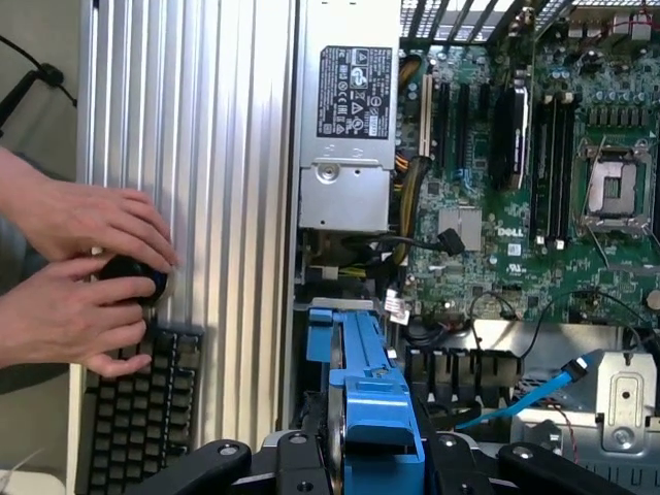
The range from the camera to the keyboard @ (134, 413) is 43.8 centimetres.
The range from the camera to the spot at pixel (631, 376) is 34.3 centimetres.
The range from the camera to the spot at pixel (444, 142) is 42.0 centimetres.
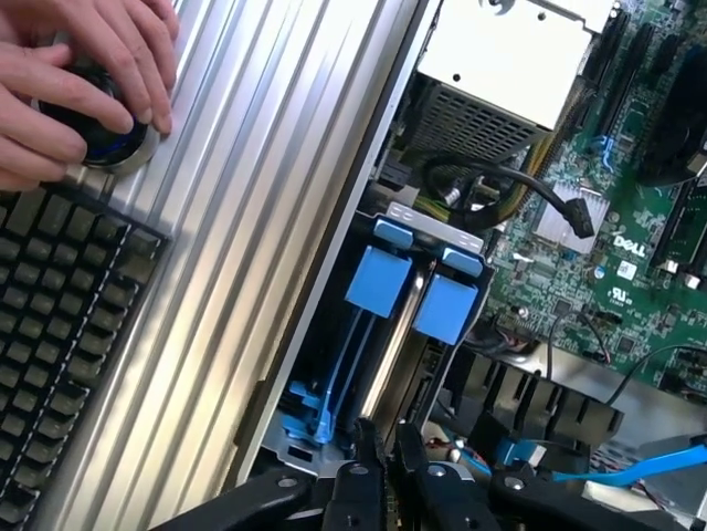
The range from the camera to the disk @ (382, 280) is 18.7 centimetres.
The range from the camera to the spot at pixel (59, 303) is 30.1 centimetres.
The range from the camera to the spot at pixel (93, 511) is 34.3 centimetres.
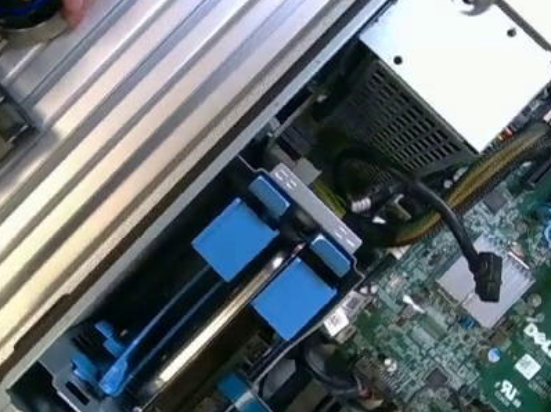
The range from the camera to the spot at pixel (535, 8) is 21.3 centimetres.
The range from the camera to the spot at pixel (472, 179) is 27.7 centimetres.
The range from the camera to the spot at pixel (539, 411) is 35.3 centimetres.
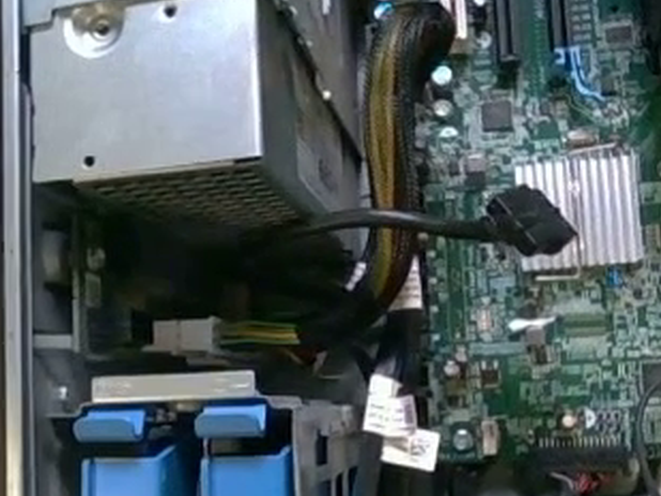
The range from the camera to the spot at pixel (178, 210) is 24.8 centimetres.
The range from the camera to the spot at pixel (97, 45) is 22.0 centimetres.
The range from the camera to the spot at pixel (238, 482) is 20.2 centimetres.
